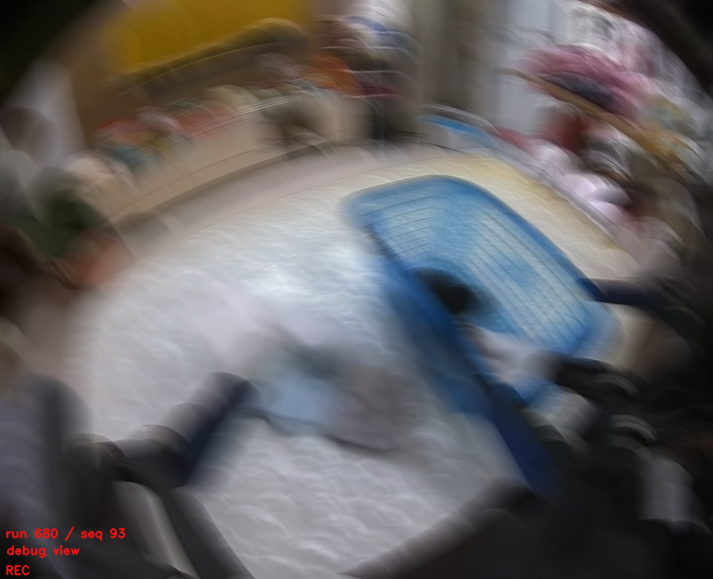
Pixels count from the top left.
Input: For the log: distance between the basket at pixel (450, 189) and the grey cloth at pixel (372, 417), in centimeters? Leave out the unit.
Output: 29.1
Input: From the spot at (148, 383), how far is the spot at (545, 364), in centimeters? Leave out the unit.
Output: 45.0
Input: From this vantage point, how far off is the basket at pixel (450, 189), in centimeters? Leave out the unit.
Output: 32.3
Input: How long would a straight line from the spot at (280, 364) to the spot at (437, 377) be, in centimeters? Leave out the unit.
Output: 17.9
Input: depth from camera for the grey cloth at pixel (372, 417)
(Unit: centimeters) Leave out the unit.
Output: 26.7
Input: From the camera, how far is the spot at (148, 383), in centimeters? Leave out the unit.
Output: 29.0
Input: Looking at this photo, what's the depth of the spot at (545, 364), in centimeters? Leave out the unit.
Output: 12.8
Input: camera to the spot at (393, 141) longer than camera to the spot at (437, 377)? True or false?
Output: true
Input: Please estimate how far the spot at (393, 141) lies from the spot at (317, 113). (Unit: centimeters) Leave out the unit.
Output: 59.7
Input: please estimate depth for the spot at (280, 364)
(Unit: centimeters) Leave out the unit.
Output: 30.3
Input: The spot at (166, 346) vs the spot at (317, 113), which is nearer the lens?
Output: spot at (166, 346)
